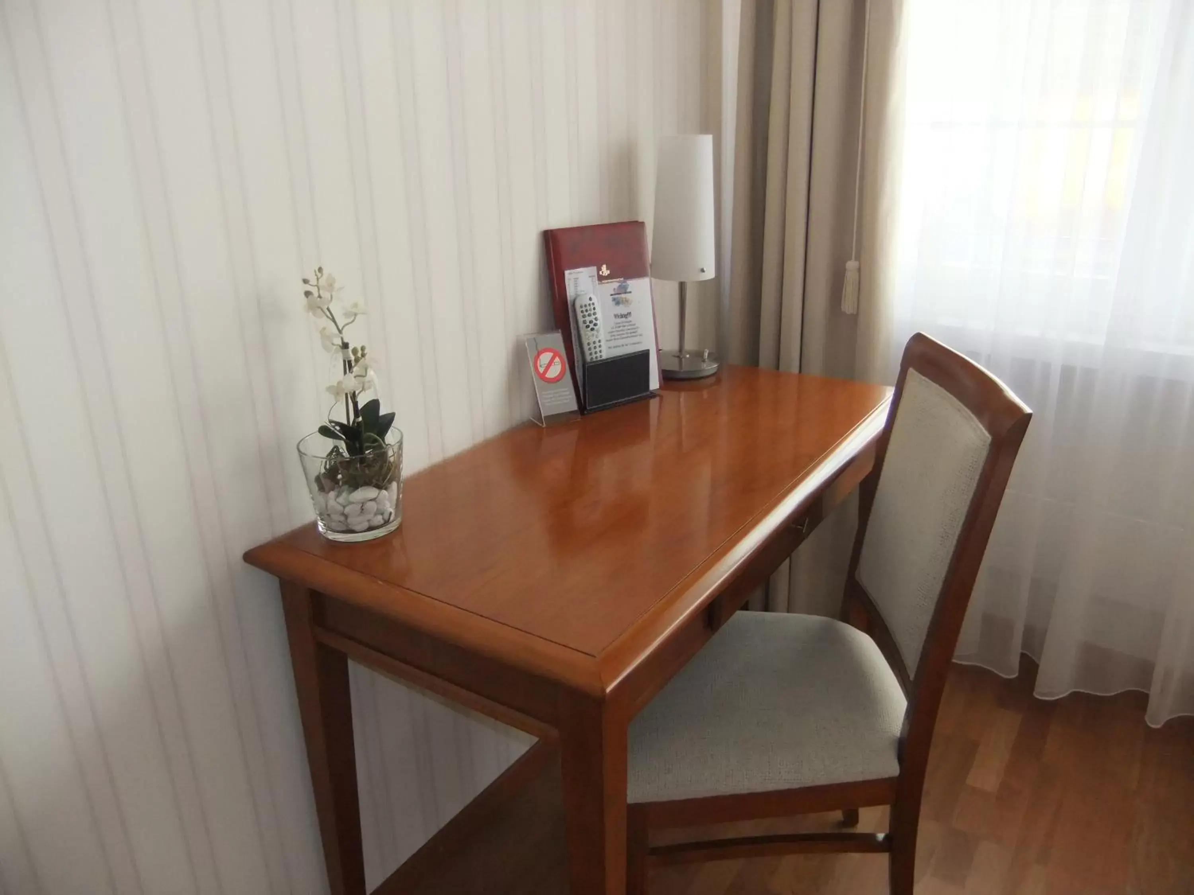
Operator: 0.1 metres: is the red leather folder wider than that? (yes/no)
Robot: yes
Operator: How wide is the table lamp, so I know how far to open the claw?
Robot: roughly 0.10 metres
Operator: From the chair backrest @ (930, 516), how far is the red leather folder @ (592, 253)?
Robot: roughly 0.73 metres
